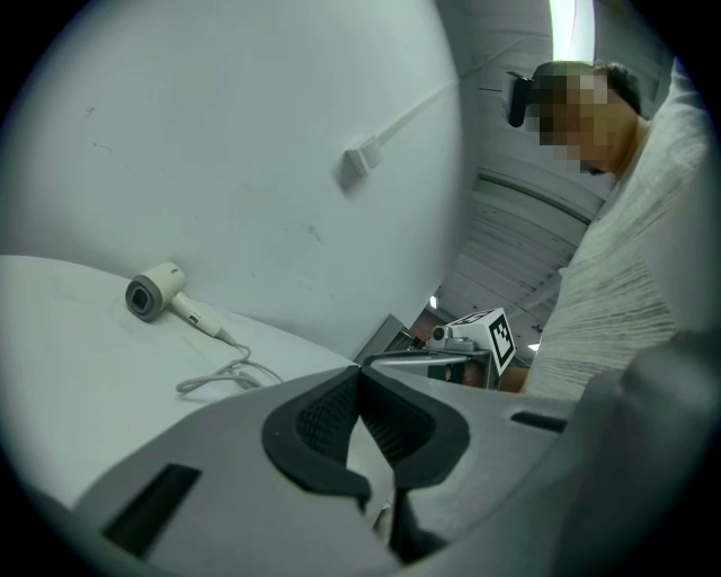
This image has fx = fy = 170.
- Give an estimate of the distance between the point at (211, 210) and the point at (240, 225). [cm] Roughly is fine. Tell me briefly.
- Estimated: 7cm.
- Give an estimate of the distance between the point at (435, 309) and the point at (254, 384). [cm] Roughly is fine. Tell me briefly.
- Estimated: 585cm.
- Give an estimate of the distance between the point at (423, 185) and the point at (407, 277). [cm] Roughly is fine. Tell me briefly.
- Estimated: 61cm.
